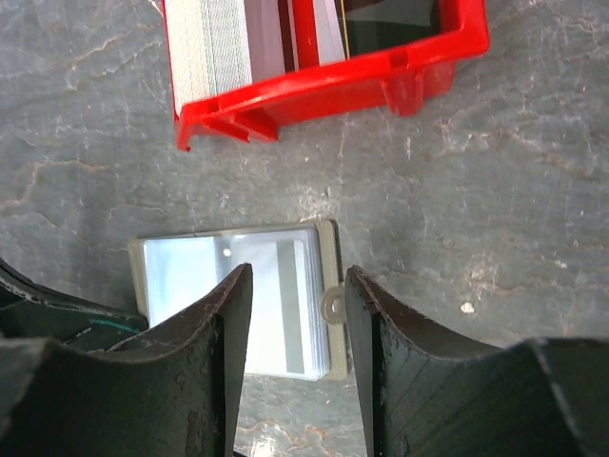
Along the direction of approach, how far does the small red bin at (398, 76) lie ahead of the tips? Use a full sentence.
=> Ignoring sideways offset, the small red bin at (398, 76) is ahead of the fingertips along the gripper's pointing direction by 6.8 cm.
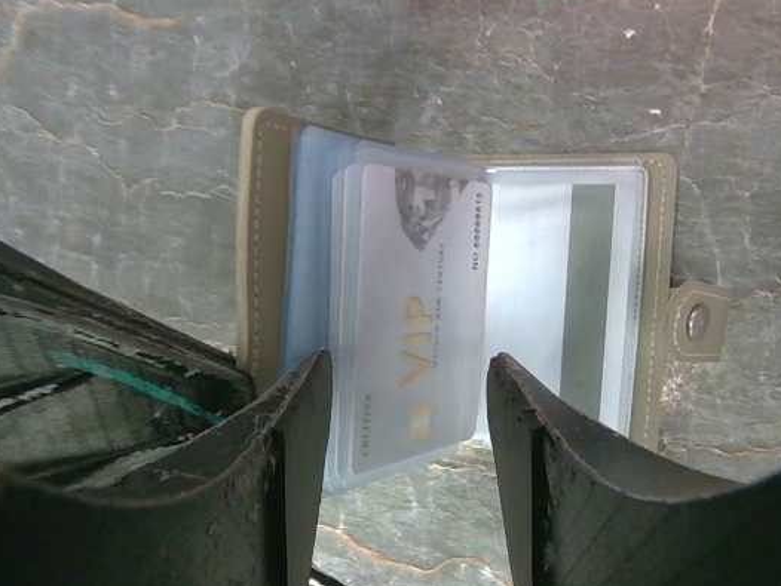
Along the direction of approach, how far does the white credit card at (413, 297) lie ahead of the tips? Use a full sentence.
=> Ignoring sideways offset, the white credit card at (413, 297) is ahead of the fingertips along the gripper's pointing direction by 2.7 cm.
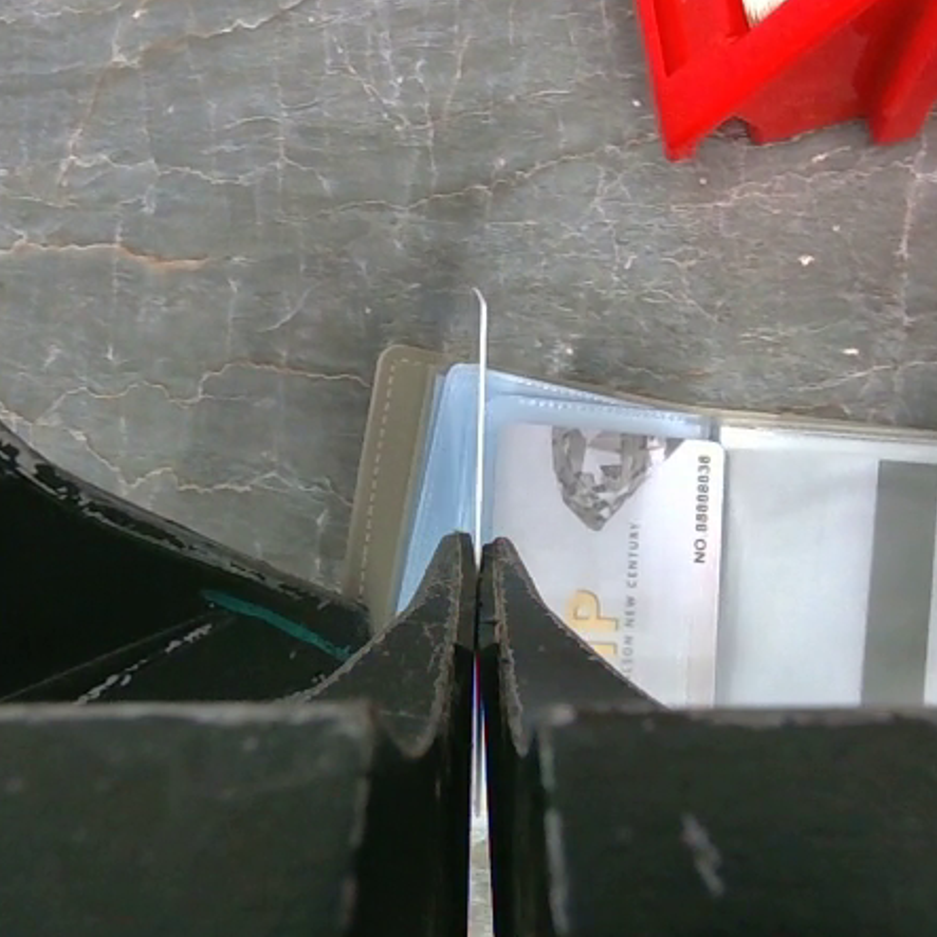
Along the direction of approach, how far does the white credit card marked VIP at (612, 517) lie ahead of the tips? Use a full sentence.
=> Ignoring sideways offset, the white credit card marked VIP at (612, 517) is ahead of the fingertips along the gripper's pointing direction by 3.5 cm.
